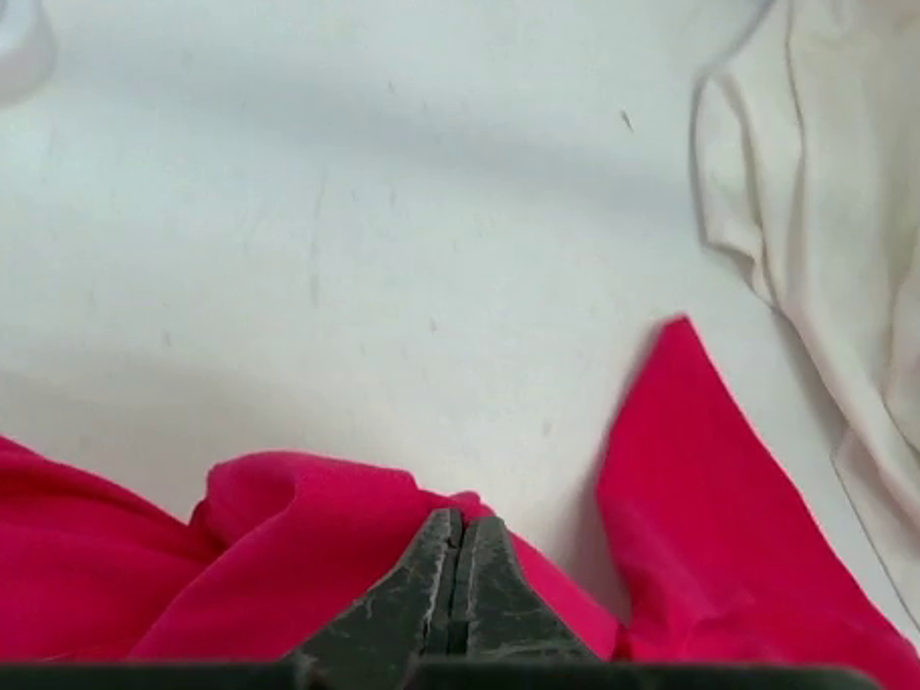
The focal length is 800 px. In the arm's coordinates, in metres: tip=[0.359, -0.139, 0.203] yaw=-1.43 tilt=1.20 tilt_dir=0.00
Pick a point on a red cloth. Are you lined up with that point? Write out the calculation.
Red cloth: at (9, 555)
Going straight down, the gripper lands at: (332, 609)
Gap right in the image ≈ -0.109 m
Gap up in the image ≈ 0.009 m
Image right, in the arm's axes = (cos(yaw), sin(yaw)) = (cos(-1.43), sin(-1.43)) = (0.140, -0.990)
Image up, in the arm's axes = (-sin(yaw), cos(yaw)) = (0.990, 0.140)
Move = gap right × image right + gap up × image up = -0.109 × (0.140, -0.990) + 0.009 × (0.990, 0.140) = (-0.006, 0.109) m
Target = tip + move = (0.359, -0.139) + (-0.006, 0.109) = (0.353, -0.030) m
Distance to move = √((-0.006)² + 0.109²) = 0.109 m
Lined up (within 0.02 m)? 0.109 ≥ 0.02, so no
